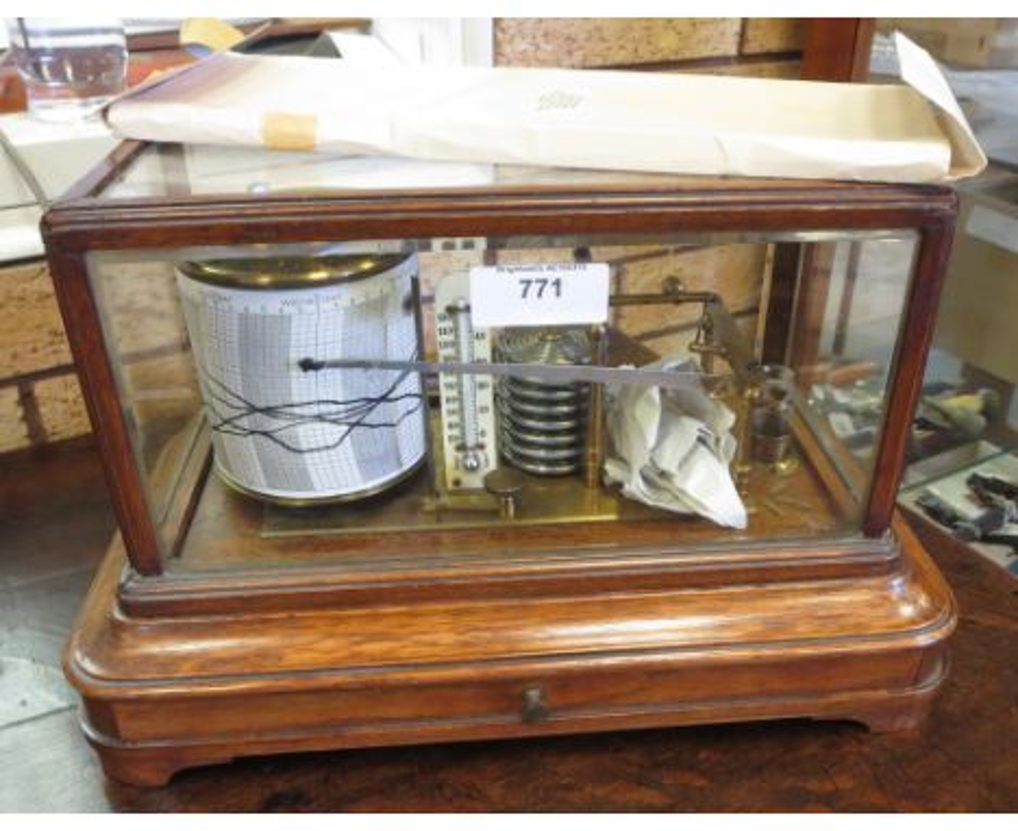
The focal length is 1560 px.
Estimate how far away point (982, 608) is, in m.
0.688
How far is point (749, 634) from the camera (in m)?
0.600
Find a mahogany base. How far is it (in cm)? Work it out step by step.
Location: (503, 664)
Edge pixels: (79, 690), (953, 625)
Span in pixels = sqrt((953 - 79)^2 + (690 - 625)^2) = 876 px
Physical span ≈ 33.7 cm
Distance from the camera = focal length * physical span / span in pixels = 1560 * 33.7 / 876 = 60.0 cm
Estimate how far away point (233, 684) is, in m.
0.586
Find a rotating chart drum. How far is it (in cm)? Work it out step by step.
Location: (296, 403)
Edge pixels: (255, 259), (362, 494)
Span in pixels = sqrt((362 - 255)^2 + (494 - 259)^2) = 258 px
Physical span ≈ 10.3 cm
Distance from the camera = focal length * physical span / span in pixels = 1560 * 10.3 / 258 = 62.3 cm
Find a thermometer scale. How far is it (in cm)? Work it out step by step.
Location: (464, 390)
Edge pixels: (455, 275), (473, 488)
Span in pixels = sqrt((473 - 455)^2 + (488 - 275)^2) = 214 px
Physical span ≈ 9.0 cm
Distance from the camera = focal length * physical span / span in pixels = 1560 * 9.0 / 214 = 65.6 cm
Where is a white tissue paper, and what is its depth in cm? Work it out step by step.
Location: (673, 447)
Edge pixels: (631, 386), (729, 527)
Span in pixels = sqrt((729 - 631)^2 + (527 - 386)^2) = 172 px
Physical span ≈ 7.1 cm
Distance from the camera = focal length * physical span / span in pixels = 1560 * 7.1 / 172 = 64.4 cm
